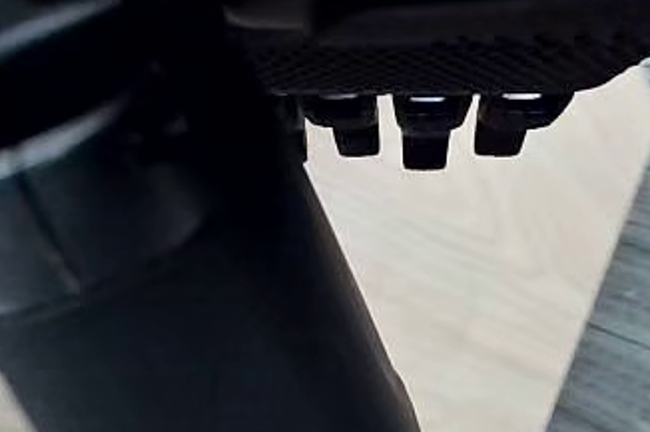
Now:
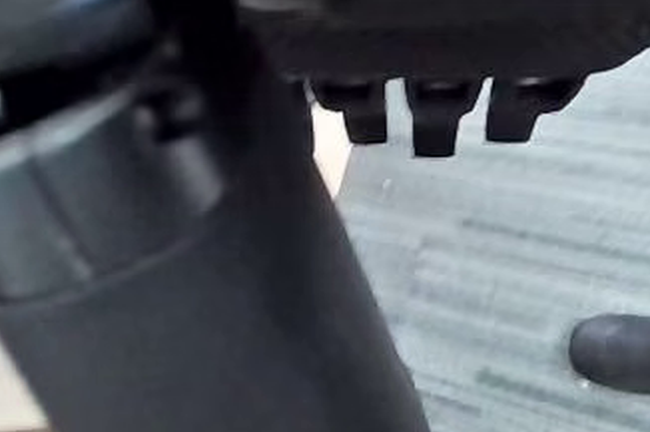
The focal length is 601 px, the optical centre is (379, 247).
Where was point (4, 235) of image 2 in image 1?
moved
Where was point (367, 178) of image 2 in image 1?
[609, 284]
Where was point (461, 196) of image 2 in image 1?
out of view
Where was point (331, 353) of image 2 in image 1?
on the gripper
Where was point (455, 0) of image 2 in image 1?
on the gripper
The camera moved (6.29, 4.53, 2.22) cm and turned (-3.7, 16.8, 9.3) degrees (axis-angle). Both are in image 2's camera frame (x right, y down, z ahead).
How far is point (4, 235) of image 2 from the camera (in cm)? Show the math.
In image 1: it moved, so can't triangulate
Estimated depth ≈ 5.2 cm
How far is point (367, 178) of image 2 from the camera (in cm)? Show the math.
In image 1: (609, 284)
Lens distortion: small
Corrected for the turn = (609, 284) rotated by (3.7, -16.8, -9.3) degrees = (423, 222)
Parallax in x = 423 - 367 = 56 px
Pixels from centre = 423 - 379 = 44 px
Depth = (focal length · move right - pixels from centre · move ahead) / parallax = (601 · 6.29 - 44 · 2.22) / 56 = (3780.29 - 97.68) / 56 = 3682.61 / 56 = 65.8 cm
